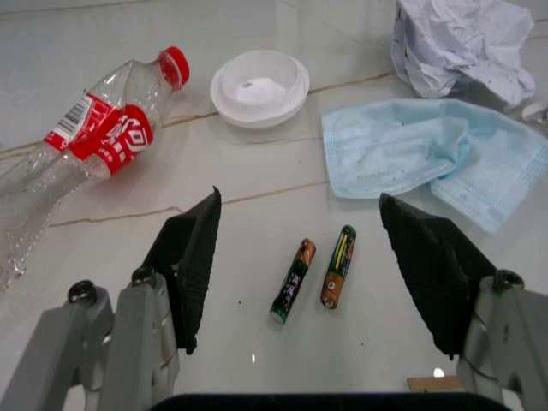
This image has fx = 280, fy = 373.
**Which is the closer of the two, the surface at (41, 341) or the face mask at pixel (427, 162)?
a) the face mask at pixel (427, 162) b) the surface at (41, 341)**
b

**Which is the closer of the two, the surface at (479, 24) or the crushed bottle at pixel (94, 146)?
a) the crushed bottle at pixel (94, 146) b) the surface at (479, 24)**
a

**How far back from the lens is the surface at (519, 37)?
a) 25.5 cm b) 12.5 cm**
a

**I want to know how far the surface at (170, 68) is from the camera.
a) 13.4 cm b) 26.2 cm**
b

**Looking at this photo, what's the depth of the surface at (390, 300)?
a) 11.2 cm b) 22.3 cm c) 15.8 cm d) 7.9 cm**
c

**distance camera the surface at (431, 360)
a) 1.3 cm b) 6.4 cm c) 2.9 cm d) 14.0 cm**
d

